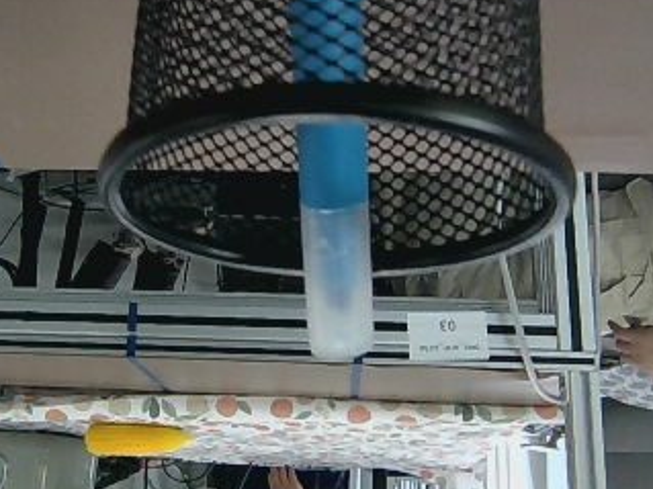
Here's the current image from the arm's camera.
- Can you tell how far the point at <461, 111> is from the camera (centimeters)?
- The depth is 13 centimeters.
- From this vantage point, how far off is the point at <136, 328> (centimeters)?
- That's 84 centimeters.
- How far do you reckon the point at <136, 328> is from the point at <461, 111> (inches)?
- That's roughly 29 inches.
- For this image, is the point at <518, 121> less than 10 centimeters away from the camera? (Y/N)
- N
